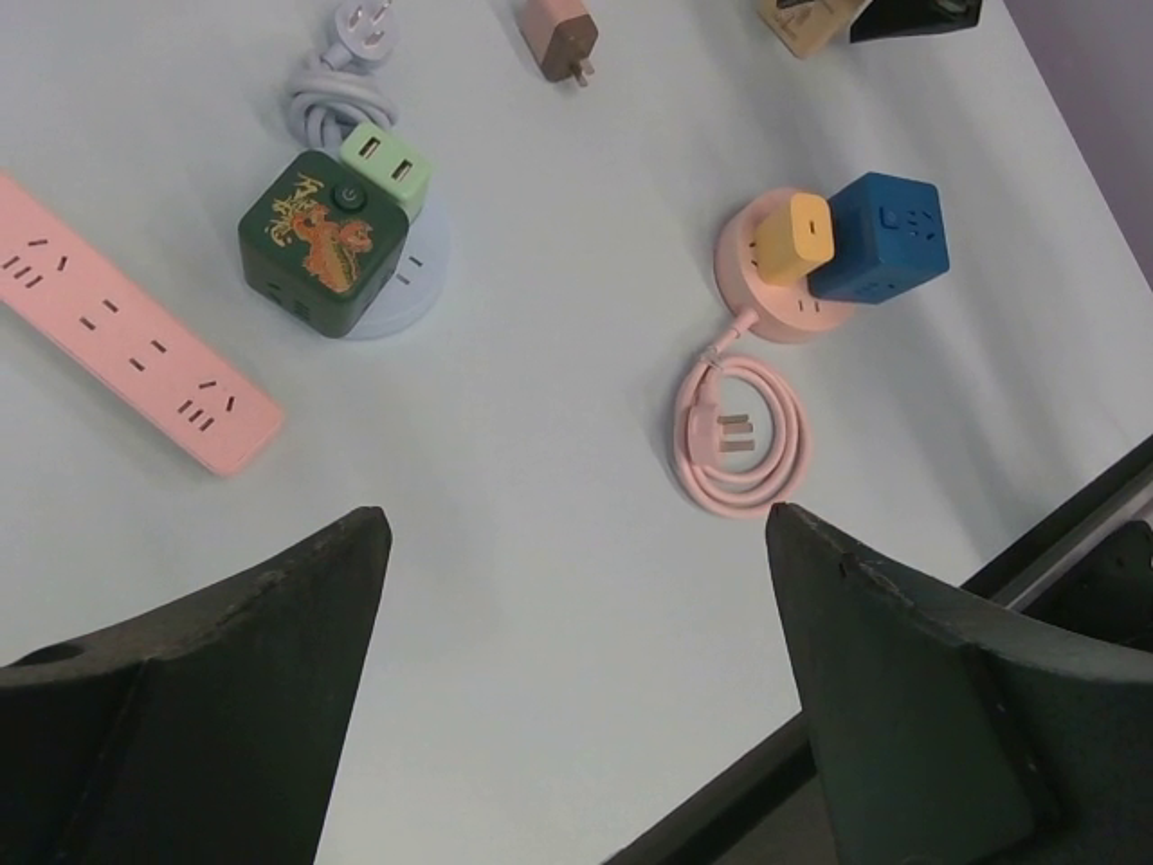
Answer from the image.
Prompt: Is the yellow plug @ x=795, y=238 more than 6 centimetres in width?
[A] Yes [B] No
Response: [B] No

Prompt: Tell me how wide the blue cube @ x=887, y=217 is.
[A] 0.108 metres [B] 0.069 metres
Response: [B] 0.069 metres

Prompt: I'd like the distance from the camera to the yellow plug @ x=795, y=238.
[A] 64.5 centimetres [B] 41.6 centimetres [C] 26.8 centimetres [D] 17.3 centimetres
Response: [B] 41.6 centimetres

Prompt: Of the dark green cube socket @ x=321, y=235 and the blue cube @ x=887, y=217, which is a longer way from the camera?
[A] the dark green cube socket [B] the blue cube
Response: [B] the blue cube

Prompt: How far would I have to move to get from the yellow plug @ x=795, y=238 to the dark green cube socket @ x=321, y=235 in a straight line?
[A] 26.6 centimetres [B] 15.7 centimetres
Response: [A] 26.6 centimetres

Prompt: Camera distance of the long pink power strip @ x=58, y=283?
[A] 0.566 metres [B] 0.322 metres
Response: [B] 0.322 metres

